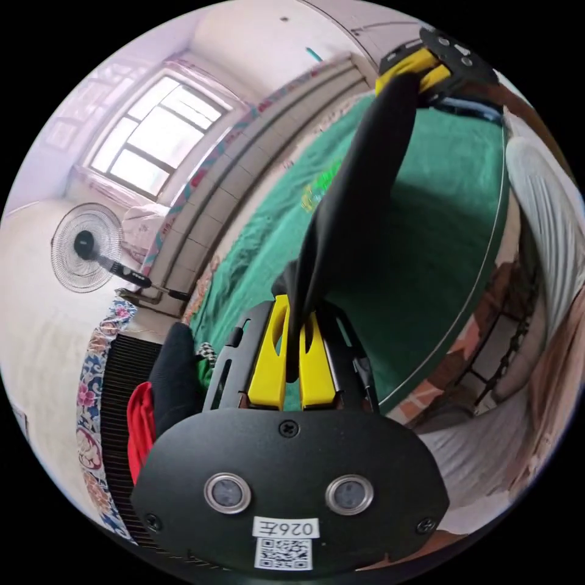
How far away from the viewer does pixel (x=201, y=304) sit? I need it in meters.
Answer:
approximately 0.871 m
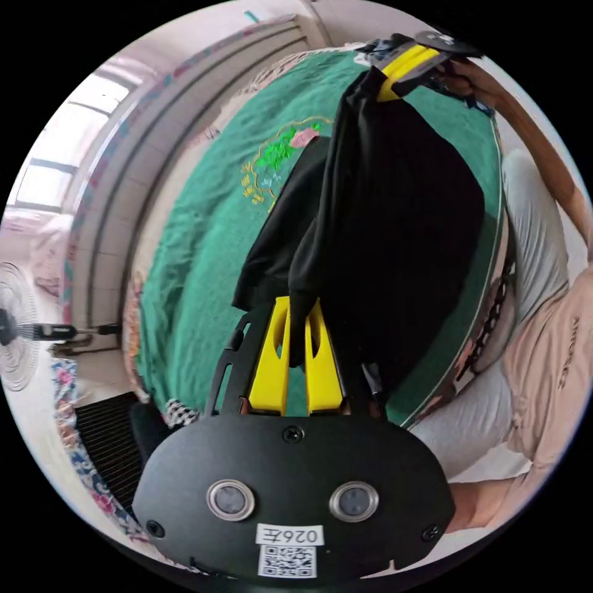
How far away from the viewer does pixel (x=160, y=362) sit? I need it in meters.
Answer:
approximately 0.516 m
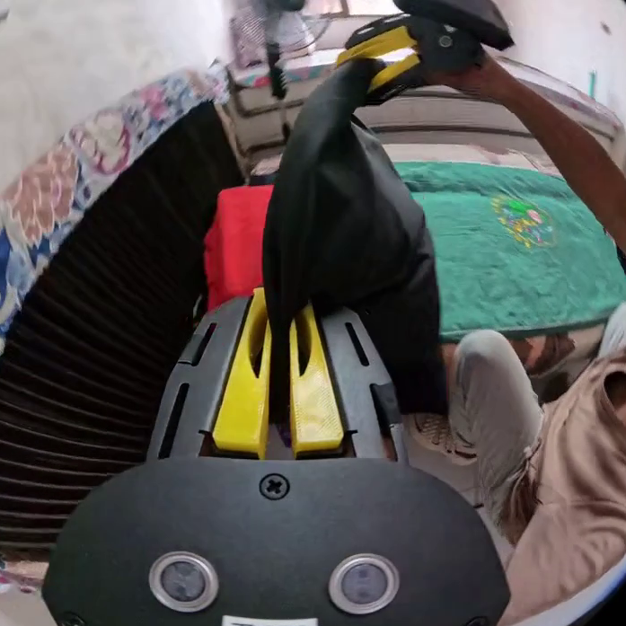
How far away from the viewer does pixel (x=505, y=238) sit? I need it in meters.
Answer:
approximately 0.694 m
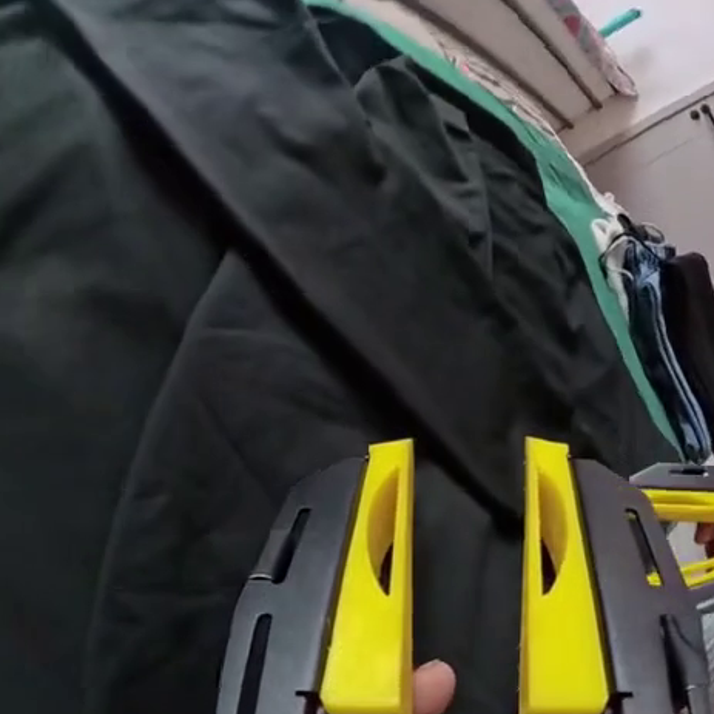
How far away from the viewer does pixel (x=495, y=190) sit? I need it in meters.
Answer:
approximately 0.504 m
